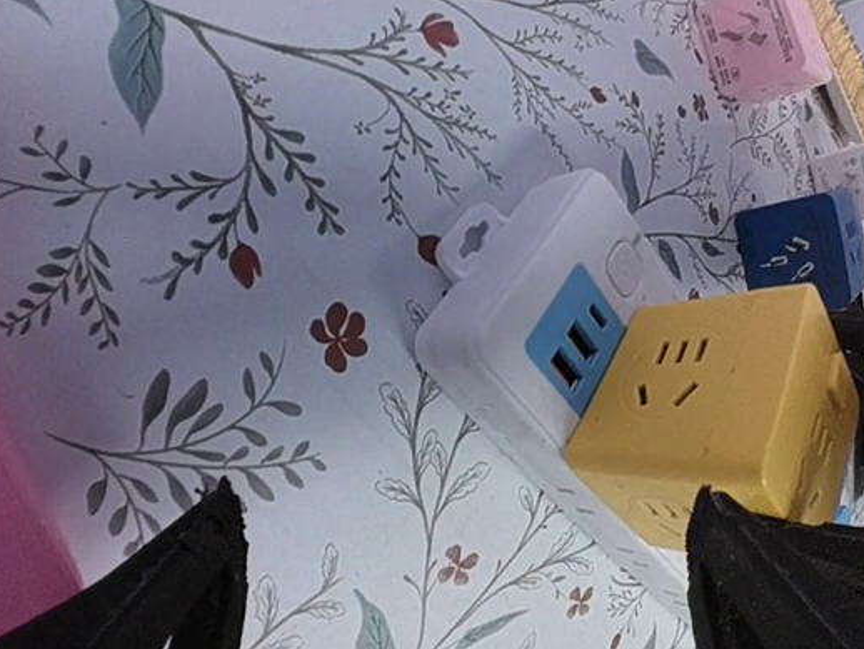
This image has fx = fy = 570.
A gripper sweeps horizontally across the image from the right edge to the left edge. Which does it pass first, the white plug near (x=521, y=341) or the yellow cube near (x=728, y=392)?
Options: the white plug | the yellow cube
the yellow cube
If the image were rotated 90 degrees counterclockwise, would the white plug be above or below the yellow cube near (x=728, y=392)?
Options: above | below
below
If a grasp were aimed at the exact centre of this view, on which side of the gripper would the blue cube near (x=806, y=241) be, left or right?
Options: right | left
right
Which side edge of the image is the blue cube near (x=806, y=241) close to, left or right?
Options: left | right
right
Would `dist(the blue cube near (x=806, y=241)) < dist(the yellow cube near (x=728, y=392))` evaluate to true, with dist measured from the camera?
Options: no | yes
no
